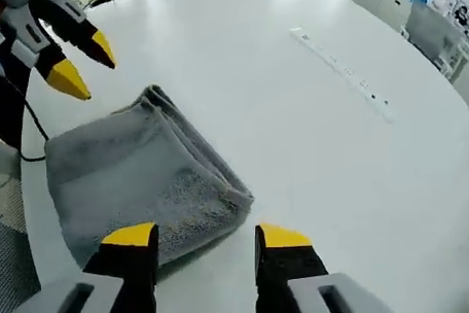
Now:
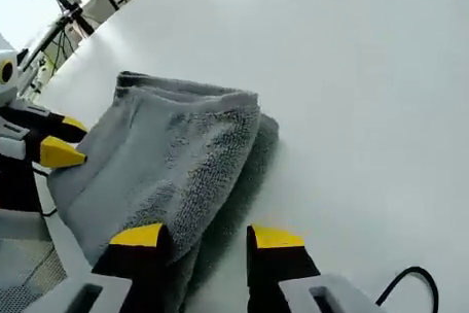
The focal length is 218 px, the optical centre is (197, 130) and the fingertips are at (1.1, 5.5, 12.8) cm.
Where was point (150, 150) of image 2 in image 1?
[153, 181]
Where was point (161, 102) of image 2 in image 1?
[178, 145]
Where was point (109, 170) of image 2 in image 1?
[109, 174]
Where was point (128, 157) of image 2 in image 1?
[130, 173]
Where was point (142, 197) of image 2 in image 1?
[133, 217]
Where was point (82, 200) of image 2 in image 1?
[75, 186]
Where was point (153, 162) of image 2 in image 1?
[152, 192]
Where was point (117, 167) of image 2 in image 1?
[118, 176]
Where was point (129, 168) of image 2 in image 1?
[128, 184]
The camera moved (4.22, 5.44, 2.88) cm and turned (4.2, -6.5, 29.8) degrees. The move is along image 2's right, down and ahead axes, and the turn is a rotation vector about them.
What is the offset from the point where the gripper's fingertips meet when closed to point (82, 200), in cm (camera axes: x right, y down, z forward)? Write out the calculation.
Same point in image 1: (75, 186)
Lens distortion: large, but it has little effect on this depth
Without the rotation = (75, 186) rotated by (-4.2, 6.5, -29.8) degrees = (148, 246)
Shift in x = 148 - 82 = 66 px
Pixels from centre = 148 - 197 = -49 px
Depth = (focal length * move right - pixels from centre * move ahead) / shift = (218 * 4.22 - (-49) * 2.88) / 66 = (919.96 - (-141.12)) / 66 = 1061.08 / 66 = 16.1 cm
Right of the camera: about -9.8 cm
Down from the camera: about 6.0 cm
From the fingertips = (right, down, depth) - fingertips = (-9.8, 6.0, 16.1) - (1.1, 5.5, 12.8) = (-10.9, 0.5, 3.3) cm
Would the fingertips close on that exact spot? no
